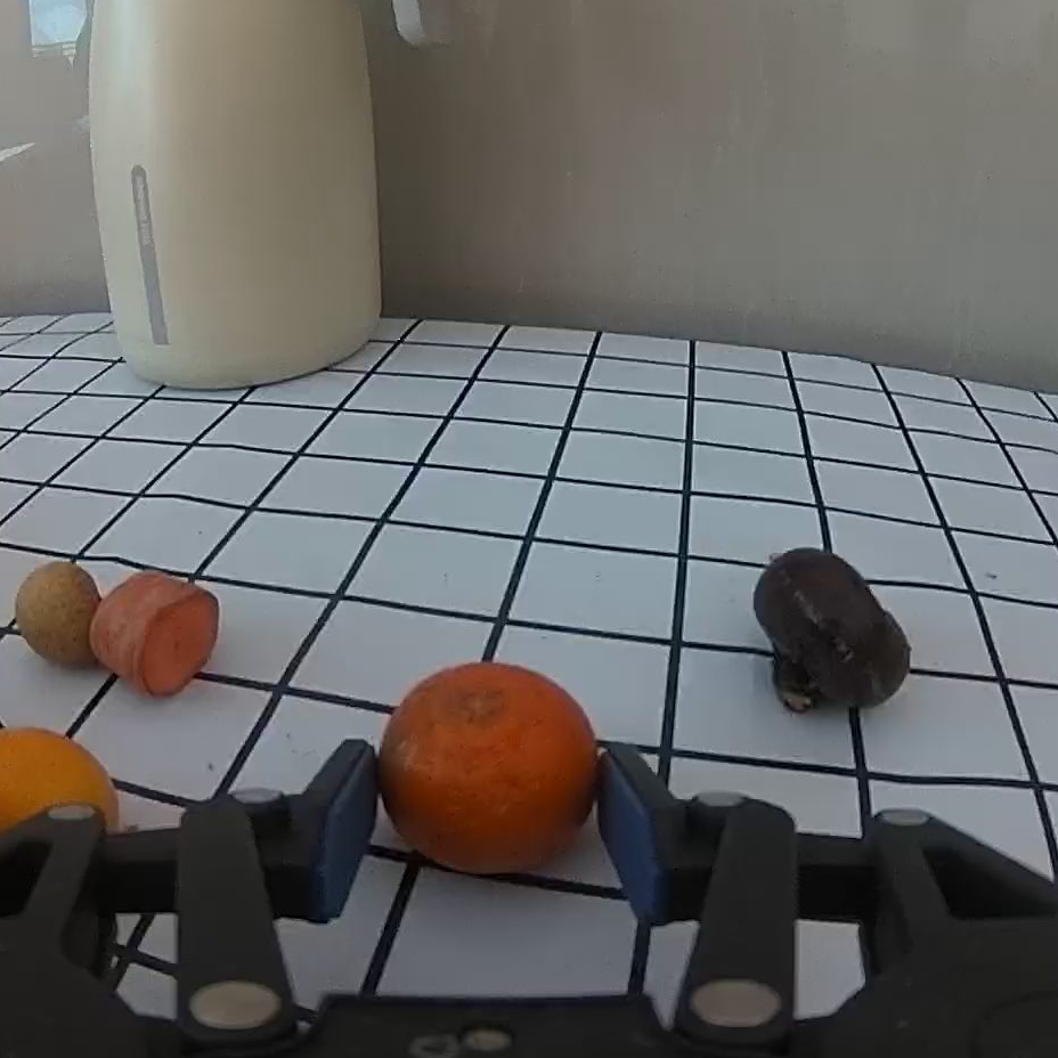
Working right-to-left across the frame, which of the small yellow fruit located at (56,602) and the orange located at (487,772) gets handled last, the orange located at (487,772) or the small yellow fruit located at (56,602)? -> The small yellow fruit
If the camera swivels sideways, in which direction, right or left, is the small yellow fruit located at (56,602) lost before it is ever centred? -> Right
